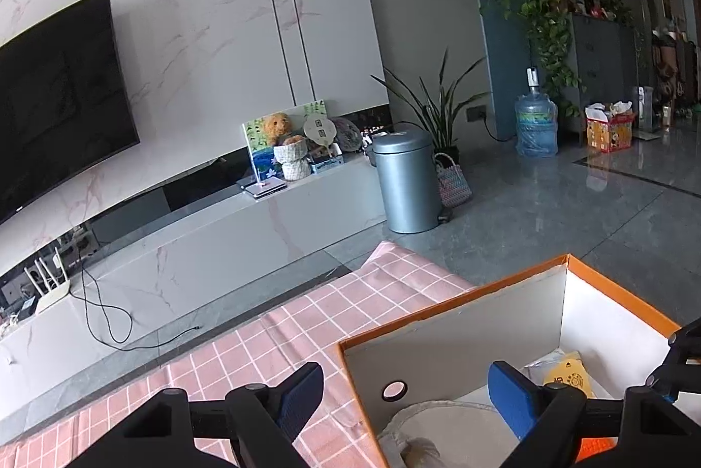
Q: Depth check: which is nearer the camera, the long white cabinet or the pink checked cloth?
A: The pink checked cloth.
Q: How much length does the grey bin have?
A: ~0.42 m.
Q: Ignore everything else; how wide is the grey bin?
A: ~0.23 m.
